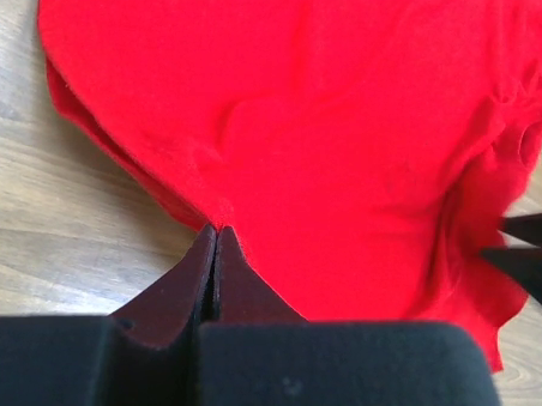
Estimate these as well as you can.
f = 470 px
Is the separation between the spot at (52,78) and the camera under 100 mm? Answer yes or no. No
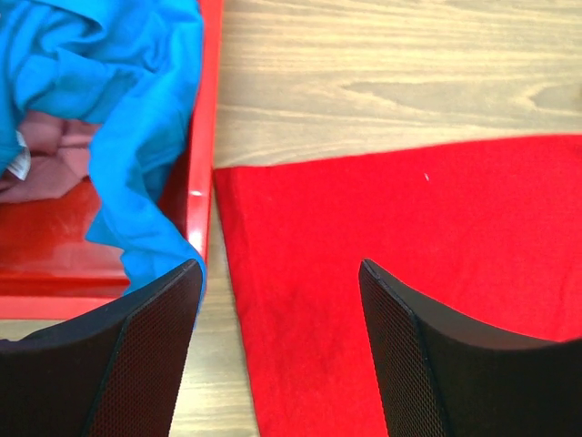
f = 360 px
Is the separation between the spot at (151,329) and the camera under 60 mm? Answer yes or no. No
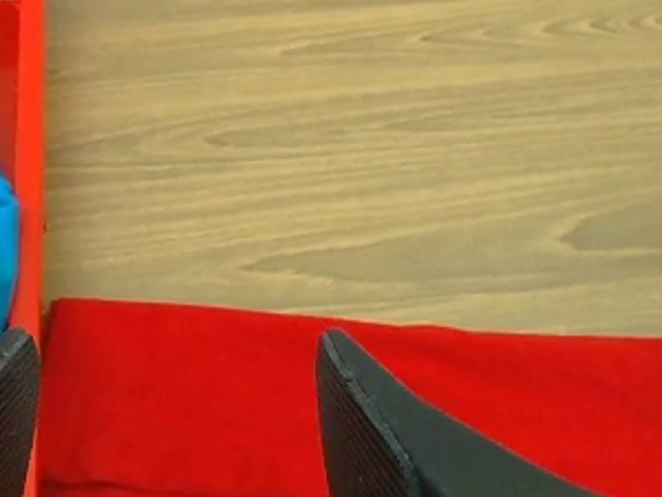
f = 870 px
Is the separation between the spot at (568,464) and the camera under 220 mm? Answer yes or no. No
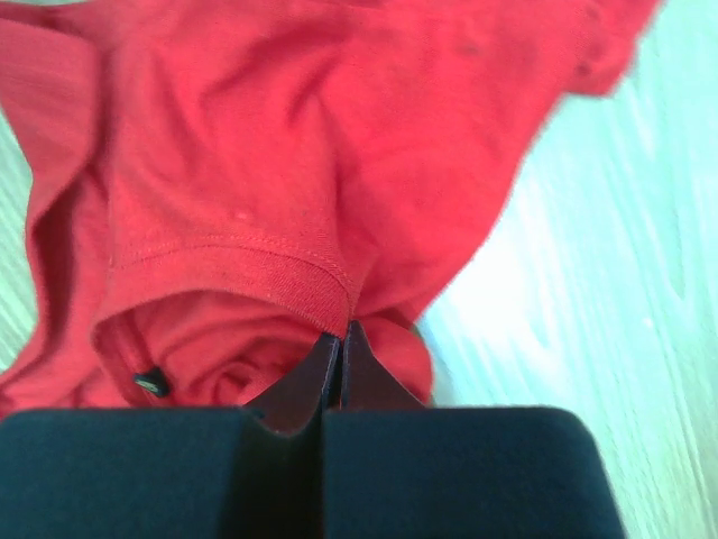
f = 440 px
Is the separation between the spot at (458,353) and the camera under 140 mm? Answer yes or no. No
